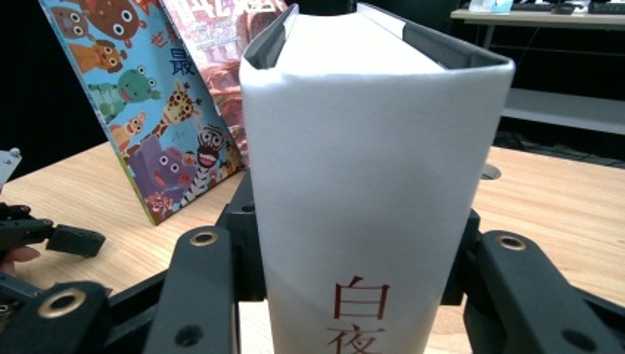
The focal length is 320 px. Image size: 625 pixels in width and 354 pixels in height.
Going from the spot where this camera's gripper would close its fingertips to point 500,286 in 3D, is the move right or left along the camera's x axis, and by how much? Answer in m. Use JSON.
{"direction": "right", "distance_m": 0.027}

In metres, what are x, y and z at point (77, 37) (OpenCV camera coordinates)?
(-0.195, -0.116, 0.265)

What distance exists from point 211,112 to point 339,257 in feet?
1.17

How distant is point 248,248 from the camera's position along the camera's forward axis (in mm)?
79

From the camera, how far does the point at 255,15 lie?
0.38 metres

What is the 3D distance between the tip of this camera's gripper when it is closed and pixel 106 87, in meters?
0.28

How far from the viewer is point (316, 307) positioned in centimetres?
7.1

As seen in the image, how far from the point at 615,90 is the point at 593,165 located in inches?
57.58

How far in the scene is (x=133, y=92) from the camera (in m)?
0.31

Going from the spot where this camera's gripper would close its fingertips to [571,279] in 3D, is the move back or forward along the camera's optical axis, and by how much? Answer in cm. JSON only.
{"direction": "forward", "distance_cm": 16.0}

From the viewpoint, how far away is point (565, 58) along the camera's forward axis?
4.876ft

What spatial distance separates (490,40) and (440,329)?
5.491 feet

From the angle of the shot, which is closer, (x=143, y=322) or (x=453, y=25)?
(x=143, y=322)

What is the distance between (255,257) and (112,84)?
0.950 feet

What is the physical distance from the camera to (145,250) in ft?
1.03

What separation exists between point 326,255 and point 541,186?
43.5 centimetres

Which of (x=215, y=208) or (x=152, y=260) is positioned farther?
(x=215, y=208)

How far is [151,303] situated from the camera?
0.223 feet

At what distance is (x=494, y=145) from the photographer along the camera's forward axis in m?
1.94

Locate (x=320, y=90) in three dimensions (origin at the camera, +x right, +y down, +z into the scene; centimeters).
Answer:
(0.1, -1.3, 4.8)

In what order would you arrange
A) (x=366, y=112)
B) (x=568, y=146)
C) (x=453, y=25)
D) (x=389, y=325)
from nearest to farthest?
(x=366, y=112)
(x=389, y=325)
(x=453, y=25)
(x=568, y=146)

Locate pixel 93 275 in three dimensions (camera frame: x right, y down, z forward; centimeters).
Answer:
(-19.6, 8.9, 28.6)

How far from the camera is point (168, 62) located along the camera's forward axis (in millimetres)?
333

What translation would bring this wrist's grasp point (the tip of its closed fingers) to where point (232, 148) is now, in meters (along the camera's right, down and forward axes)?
(-0.112, -0.044, 0.306)

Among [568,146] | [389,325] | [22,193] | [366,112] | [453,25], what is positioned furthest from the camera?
[568,146]

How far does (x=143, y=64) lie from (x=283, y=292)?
0.32 m

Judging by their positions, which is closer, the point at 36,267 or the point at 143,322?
the point at 143,322
